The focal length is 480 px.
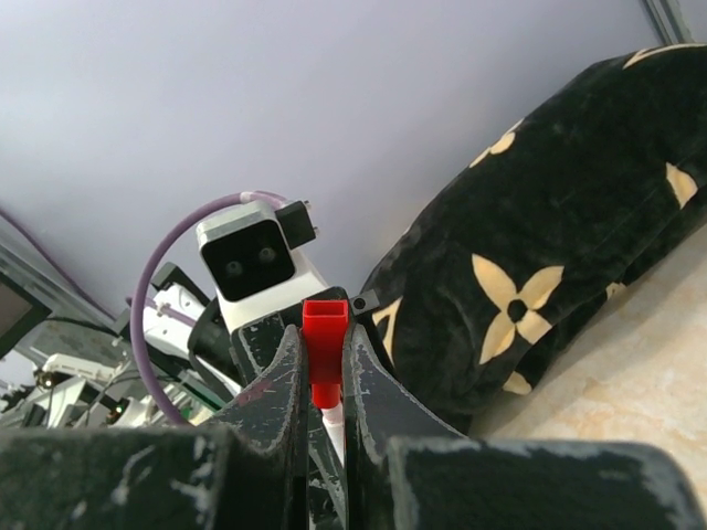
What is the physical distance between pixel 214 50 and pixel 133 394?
1157mm

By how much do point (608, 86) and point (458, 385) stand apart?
0.419m

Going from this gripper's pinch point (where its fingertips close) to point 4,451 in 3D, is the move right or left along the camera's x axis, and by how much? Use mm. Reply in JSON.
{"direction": "left", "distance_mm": 18}

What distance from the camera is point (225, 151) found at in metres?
0.749

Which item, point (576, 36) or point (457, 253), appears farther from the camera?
point (576, 36)

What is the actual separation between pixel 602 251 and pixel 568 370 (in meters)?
0.162

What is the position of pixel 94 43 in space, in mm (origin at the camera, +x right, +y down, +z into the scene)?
(-363, -310, 659)

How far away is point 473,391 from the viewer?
593mm

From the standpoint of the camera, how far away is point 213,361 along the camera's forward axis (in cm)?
31.4

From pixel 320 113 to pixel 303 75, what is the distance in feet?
0.200

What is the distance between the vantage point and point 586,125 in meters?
0.593

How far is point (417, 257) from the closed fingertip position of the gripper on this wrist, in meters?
0.509

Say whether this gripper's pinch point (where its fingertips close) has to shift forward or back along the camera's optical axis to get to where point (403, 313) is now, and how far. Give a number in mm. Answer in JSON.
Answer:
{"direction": "forward", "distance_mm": 468}

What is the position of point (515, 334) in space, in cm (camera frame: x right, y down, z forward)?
(19.5, 8.3, 57.8)

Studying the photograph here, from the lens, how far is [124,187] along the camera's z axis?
29.39 inches

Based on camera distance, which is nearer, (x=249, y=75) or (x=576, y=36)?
(x=249, y=75)

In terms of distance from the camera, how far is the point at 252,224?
0.234 meters

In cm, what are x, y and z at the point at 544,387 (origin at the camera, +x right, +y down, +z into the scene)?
(24.7, 15.8, 62.0)

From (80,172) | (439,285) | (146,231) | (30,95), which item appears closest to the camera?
(439,285)

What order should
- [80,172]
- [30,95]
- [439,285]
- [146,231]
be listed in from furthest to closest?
[146,231], [80,172], [30,95], [439,285]

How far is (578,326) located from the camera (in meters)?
0.623

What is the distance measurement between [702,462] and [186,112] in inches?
30.03

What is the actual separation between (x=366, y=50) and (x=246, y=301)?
0.585 metres

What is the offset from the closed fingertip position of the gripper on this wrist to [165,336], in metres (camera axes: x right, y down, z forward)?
(-0.181, 0.049, 0.322)

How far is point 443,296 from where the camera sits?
595 millimetres

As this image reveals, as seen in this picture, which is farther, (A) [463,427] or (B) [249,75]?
(B) [249,75]

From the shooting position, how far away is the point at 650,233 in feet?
1.824
